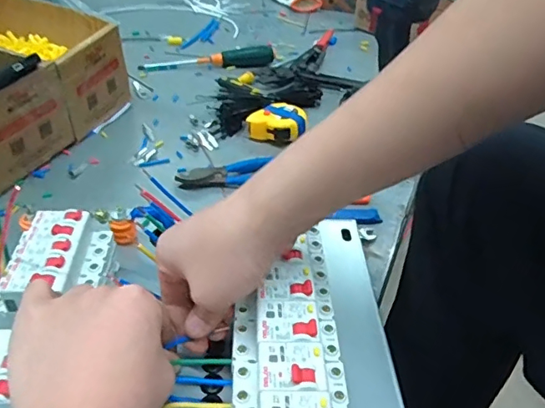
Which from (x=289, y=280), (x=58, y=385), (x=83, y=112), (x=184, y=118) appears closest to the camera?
(x=58, y=385)

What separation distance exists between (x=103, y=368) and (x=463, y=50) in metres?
0.27

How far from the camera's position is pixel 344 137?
1.022ft

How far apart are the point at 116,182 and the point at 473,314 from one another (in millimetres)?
421

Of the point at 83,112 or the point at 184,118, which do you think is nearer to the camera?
the point at 83,112

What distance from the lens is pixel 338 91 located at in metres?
0.83

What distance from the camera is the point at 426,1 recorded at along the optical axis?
0.62 m

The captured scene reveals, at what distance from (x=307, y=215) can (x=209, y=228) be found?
64 mm

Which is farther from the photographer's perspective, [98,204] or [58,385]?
[98,204]

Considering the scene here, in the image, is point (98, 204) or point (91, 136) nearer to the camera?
point (98, 204)

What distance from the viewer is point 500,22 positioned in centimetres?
28.1

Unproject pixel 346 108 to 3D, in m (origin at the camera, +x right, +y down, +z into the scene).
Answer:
(0.046, -0.058, 0.315)

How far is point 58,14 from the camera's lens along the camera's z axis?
0.76 m

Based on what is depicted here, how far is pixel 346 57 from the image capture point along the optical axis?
3.156ft

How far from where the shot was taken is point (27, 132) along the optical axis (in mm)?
600

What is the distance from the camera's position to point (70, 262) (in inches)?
15.76

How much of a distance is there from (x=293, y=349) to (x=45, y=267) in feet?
0.65

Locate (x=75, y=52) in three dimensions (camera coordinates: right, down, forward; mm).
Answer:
(-243, -187, 633)

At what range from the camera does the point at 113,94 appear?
28.17 inches

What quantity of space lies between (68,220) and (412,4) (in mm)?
475

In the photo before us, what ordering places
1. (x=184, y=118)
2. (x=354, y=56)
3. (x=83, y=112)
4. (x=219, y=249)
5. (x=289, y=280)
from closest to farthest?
(x=219, y=249) → (x=289, y=280) → (x=83, y=112) → (x=184, y=118) → (x=354, y=56)

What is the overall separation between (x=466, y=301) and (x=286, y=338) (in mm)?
202

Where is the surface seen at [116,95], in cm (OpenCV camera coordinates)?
(-21.9, -15.2, 72.1)
